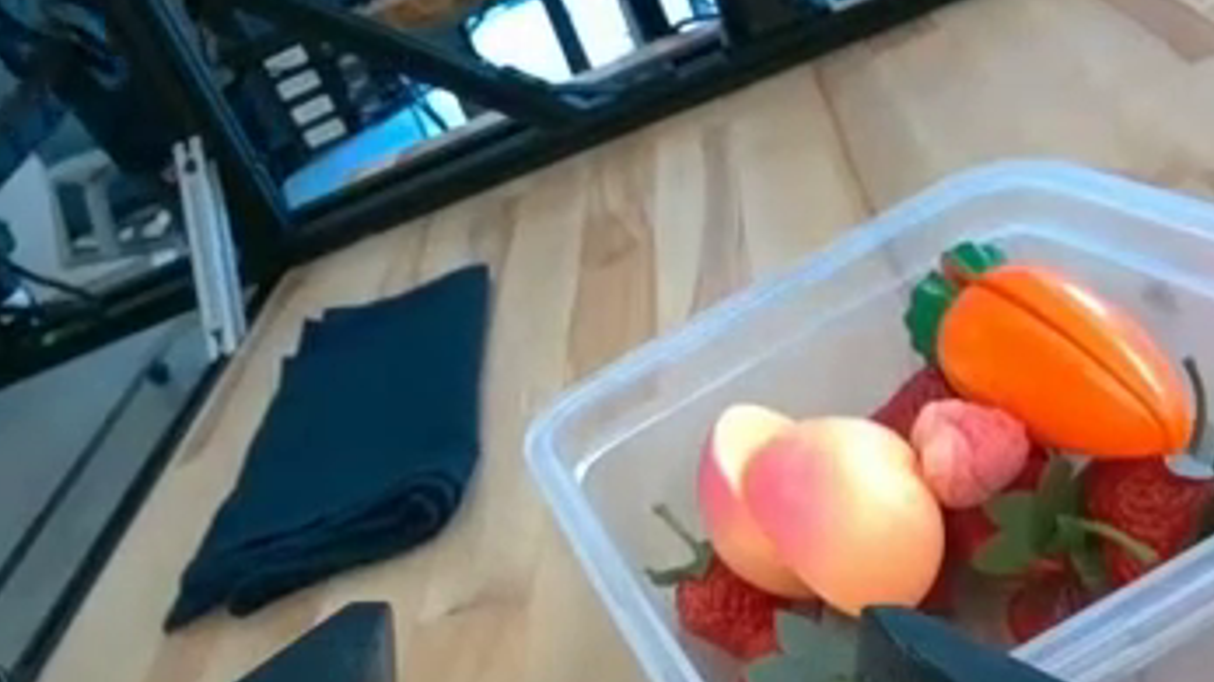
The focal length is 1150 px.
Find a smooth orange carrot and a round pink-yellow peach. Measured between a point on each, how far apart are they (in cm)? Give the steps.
Smooth orange carrot: at (1061, 358), depth ≈ 23.8 cm
Round pink-yellow peach: at (837, 505), depth ≈ 24.2 cm
Offset in the image plane ≈ 5.6 cm
Depth offset = 24.2 - 23.8 = 0.4 cm
Distance = √(offset in the image plane² + depth offset²) = √(5.6² + 0.4²) = 5.6 cm
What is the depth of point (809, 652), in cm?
25.6
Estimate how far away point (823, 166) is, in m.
0.571
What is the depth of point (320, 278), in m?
0.772
